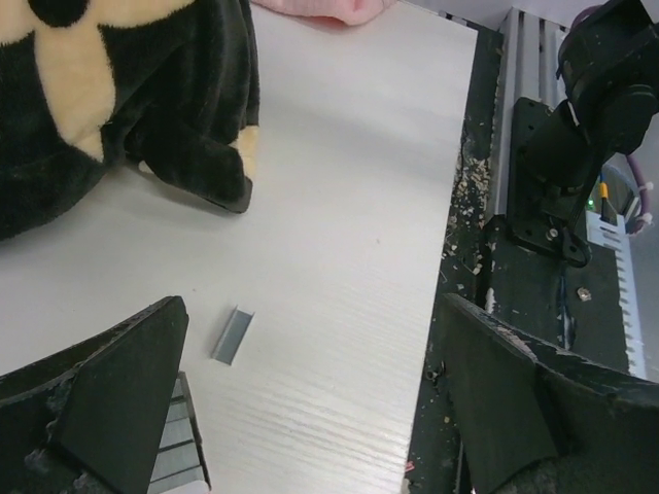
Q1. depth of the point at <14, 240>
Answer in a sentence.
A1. The point at <14, 240> appears at a camera distance of 280 millimetres.

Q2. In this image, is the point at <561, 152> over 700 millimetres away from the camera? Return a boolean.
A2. False

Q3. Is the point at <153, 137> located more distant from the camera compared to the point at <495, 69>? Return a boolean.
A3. False

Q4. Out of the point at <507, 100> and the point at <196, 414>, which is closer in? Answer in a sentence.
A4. Depth-wise, of the point at <507, 100> and the point at <196, 414>, the nearer is the point at <196, 414>.

